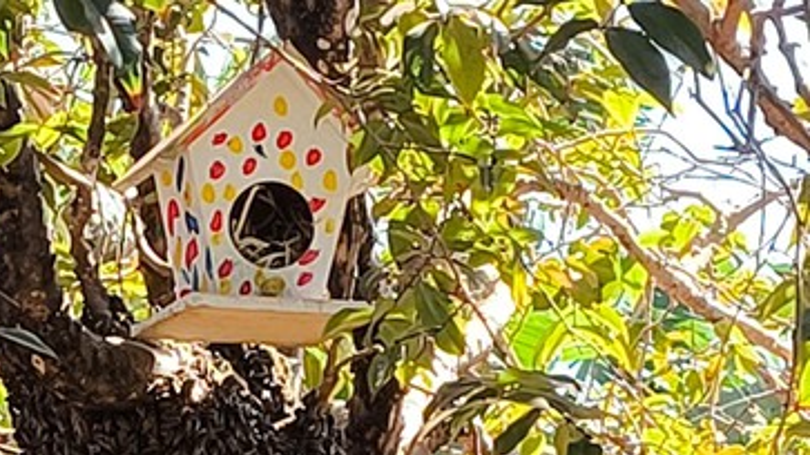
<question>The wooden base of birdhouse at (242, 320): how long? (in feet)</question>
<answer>0.5 feet</answer>
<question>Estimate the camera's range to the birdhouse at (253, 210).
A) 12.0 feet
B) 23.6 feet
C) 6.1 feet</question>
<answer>C)</answer>
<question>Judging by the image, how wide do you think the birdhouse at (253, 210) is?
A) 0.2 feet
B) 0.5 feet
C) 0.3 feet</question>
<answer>B)</answer>
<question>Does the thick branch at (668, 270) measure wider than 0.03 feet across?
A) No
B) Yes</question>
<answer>B)</answer>
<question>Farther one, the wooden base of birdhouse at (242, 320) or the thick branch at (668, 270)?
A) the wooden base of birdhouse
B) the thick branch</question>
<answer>B)</answer>
